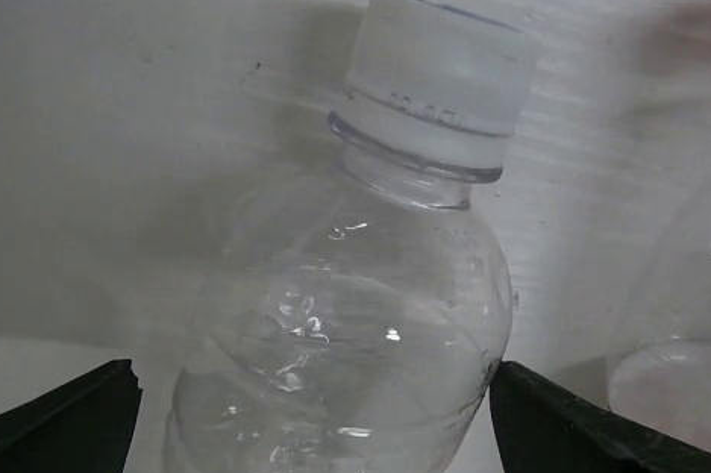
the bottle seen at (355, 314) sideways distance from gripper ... right by 1.1 centimeters
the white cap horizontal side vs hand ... right
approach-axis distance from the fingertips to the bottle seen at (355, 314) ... 1.0 centimeters
